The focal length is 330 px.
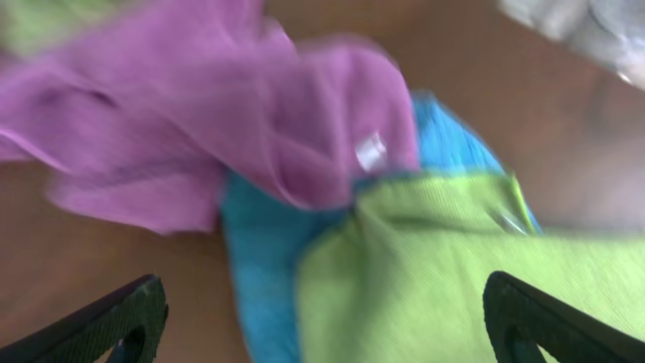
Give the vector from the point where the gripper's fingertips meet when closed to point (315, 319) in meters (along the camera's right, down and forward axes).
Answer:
(-0.002, 0.053, 0.112)

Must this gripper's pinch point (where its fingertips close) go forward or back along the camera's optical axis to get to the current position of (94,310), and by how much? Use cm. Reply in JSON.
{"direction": "back", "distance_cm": 2.4}

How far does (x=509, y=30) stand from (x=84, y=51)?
0.40 metres

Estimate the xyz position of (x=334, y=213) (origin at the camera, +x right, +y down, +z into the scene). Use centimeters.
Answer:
(1.1, 2.4, 23.7)

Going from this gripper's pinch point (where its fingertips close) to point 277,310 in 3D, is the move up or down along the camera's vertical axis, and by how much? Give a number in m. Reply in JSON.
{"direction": "down", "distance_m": 0.049}

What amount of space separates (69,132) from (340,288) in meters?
0.24

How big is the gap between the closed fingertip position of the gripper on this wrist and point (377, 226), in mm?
128

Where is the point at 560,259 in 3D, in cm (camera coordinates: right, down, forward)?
(16.6, 5.5, 22.2)

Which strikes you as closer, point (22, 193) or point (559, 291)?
point (559, 291)

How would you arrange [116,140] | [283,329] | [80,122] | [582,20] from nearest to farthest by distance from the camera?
[283,329]
[116,140]
[80,122]
[582,20]

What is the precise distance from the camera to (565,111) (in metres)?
0.30

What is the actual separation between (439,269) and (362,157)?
8.9cm

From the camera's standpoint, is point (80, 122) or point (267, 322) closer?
point (267, 322)

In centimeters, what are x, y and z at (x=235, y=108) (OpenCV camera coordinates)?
(-5.2, -4.4, 20.2)

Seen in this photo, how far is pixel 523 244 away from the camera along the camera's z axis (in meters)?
0.22

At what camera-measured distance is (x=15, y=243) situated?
229mm

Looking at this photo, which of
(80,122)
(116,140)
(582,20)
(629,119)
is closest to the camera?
(116,140)

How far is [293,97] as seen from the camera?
9.41 inches

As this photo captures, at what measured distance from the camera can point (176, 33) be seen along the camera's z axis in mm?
296

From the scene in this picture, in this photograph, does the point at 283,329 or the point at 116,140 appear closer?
the point at 283,329

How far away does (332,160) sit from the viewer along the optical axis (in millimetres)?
209

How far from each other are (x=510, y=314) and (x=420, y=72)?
27.4 cm

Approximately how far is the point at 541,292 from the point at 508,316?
0.036 ft

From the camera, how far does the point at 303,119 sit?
22.9cm

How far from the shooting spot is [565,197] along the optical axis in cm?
26.1

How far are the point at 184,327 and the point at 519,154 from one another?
291mm

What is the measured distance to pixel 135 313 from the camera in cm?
8.1
